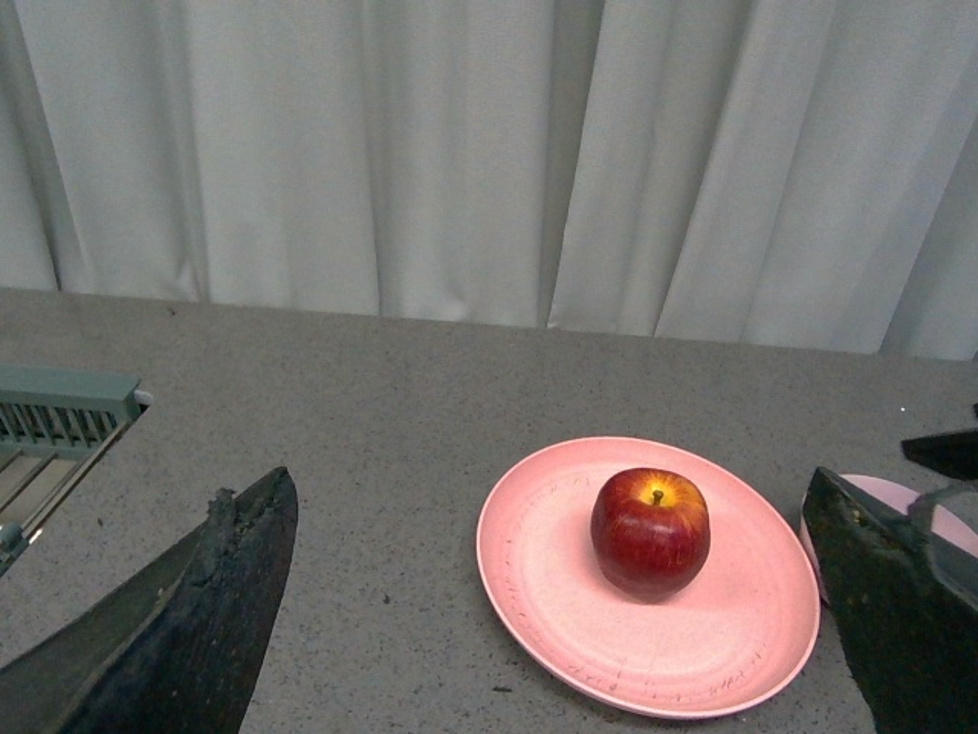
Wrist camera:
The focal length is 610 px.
Say someone nudges the apple straight away from the middle of the picture. Would it slide left or right?
right
From which side should air be blown at the apple to move it away from the photo's middle, left or right?
left
